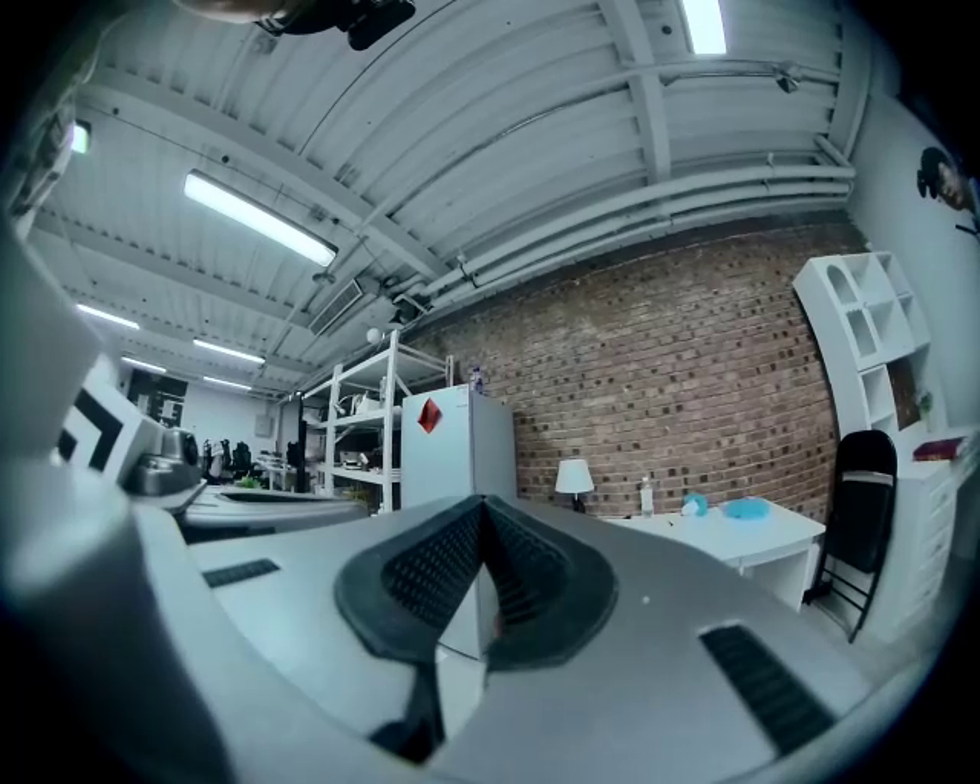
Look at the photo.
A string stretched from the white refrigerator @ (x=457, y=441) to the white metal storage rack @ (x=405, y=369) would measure 1000 mm.
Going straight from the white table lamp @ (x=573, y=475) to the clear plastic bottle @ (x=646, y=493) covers 422 mm.
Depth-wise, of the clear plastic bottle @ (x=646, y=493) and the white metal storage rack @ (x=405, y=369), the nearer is the clear plastic bottle.
